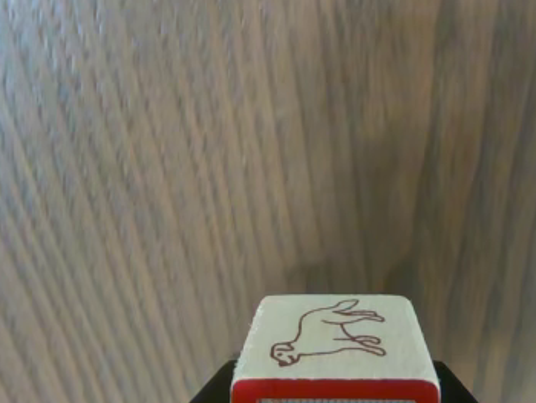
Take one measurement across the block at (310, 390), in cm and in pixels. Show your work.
Actual span ≈ 2.9 cm
Endpoints: (232, 390), (438, 390)
Span in the image = 438 − 232 = 206 px
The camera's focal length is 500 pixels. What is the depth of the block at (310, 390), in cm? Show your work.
Depth = focal length × actual span ÷ span in the image = 500 × 2.9 ÷ 206 = 7.0 cm
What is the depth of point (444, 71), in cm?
11.2
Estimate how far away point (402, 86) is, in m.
0.111
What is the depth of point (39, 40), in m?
0.087
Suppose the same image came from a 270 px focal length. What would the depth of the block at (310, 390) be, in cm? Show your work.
Depth = focal length × actual span ÷ span in the image = 270 × 2.9 ÷ 206 = 3.8 cm
